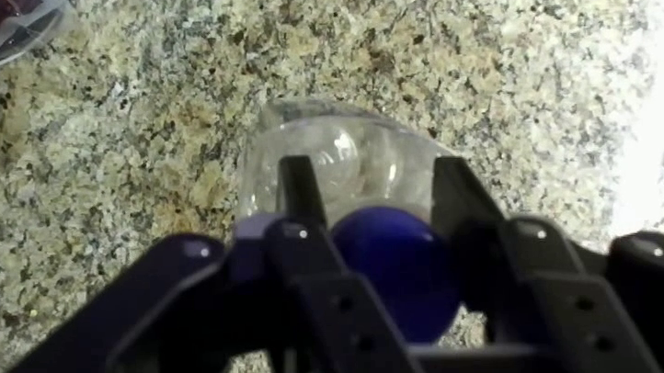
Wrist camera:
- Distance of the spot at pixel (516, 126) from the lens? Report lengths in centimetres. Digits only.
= 46.3
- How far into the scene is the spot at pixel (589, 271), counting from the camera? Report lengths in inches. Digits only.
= 5.1
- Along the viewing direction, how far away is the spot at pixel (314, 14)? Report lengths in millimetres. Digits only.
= 443
